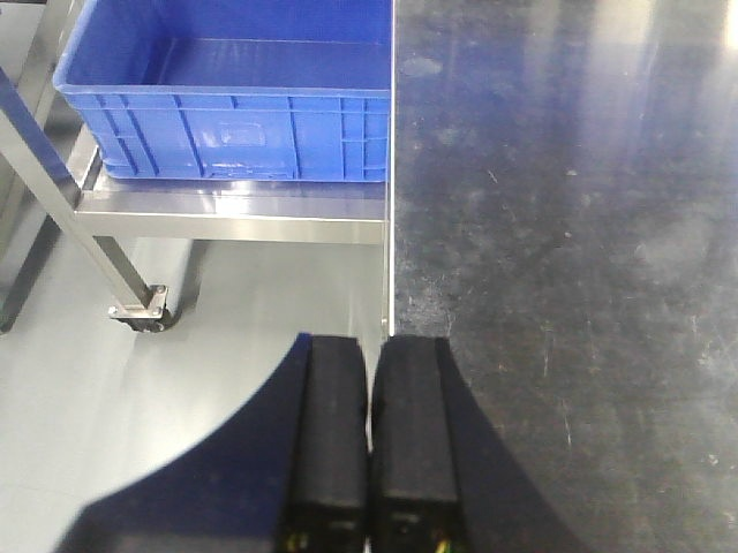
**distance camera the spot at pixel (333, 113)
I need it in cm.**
~71.1 centimeters

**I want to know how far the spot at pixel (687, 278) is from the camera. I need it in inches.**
~10.6 inches

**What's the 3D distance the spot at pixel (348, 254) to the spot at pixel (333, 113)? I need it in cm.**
~57.0 centimeters

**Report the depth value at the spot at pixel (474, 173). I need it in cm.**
~30.5 centimeters

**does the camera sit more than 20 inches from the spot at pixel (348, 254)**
yes

